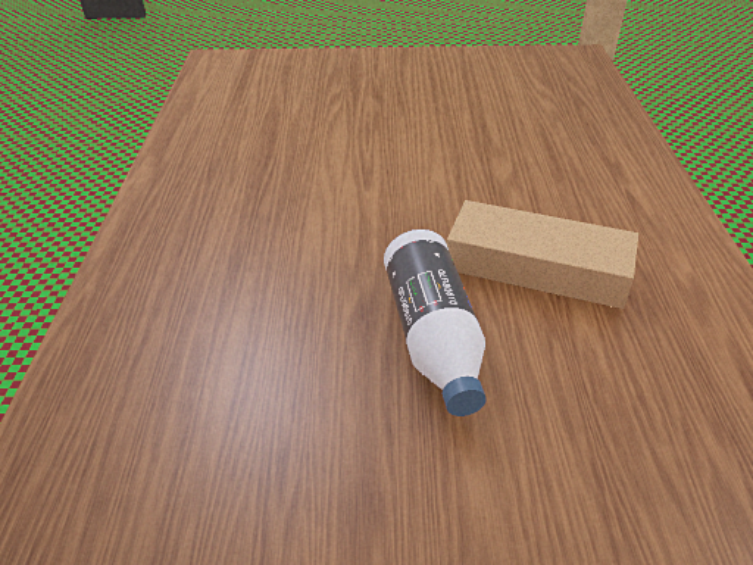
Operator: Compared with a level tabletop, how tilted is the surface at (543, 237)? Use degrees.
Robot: 0
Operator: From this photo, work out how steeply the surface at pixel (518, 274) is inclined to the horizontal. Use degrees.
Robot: 90
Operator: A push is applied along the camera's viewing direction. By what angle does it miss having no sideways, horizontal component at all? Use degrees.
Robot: 49
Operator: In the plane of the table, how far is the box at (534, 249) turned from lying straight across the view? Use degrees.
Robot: 20
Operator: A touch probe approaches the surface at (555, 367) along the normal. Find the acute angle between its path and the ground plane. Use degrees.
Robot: 90
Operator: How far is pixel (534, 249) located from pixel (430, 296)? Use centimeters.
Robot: 13.5
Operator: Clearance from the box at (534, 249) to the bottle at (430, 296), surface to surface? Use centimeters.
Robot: 0.9
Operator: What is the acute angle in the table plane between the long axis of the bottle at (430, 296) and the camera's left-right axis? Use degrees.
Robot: 80
